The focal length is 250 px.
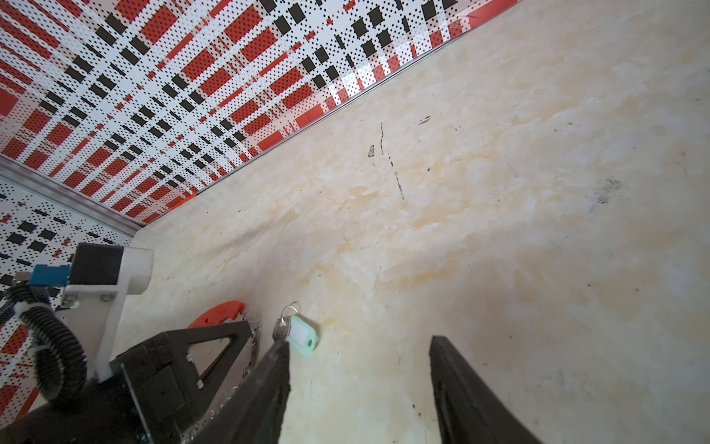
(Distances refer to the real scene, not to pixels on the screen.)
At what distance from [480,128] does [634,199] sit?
134mm

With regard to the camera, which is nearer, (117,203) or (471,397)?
(471,397)

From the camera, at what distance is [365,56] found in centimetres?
45.4

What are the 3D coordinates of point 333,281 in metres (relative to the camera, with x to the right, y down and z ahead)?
(-0.026, 0.061, 0.253)

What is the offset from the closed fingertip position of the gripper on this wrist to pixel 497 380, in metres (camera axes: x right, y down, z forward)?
(0.085, 0.042, 0.057)

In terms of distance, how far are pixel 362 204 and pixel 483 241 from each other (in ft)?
0.447

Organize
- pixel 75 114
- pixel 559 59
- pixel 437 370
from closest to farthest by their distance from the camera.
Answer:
1. pixel 437 370
2. pixel 559 59
3. pixel 75 114

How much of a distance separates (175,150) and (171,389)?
1.892ft

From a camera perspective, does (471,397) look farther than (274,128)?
No

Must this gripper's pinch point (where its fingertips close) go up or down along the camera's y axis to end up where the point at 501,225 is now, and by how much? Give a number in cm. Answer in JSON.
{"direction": "up", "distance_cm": 4.4}

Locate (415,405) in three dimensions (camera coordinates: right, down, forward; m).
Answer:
(0.037, 0.117, 0.165)

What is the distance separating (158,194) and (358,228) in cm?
68.4

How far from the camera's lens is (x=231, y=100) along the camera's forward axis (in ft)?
1.654

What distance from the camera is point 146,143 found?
1.846ft

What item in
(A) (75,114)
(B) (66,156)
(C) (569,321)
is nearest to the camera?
(C) (569,321)

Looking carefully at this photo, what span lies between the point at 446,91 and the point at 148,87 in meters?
0.545

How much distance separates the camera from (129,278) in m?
0.189

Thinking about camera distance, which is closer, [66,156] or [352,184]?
[352,184]

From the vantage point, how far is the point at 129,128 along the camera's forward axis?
53.4 centimetres

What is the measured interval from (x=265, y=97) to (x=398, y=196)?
39.0 centimetres

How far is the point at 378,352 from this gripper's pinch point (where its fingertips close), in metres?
0.113

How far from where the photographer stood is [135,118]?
518 mm

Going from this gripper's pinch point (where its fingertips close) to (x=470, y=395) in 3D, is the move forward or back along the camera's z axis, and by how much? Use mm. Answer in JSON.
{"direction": "back", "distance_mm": 28}

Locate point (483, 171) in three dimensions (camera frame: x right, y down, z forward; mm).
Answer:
(115, -39, 231)

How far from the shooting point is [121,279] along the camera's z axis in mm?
185

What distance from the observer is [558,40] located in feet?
0.872

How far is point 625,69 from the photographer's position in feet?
0.694
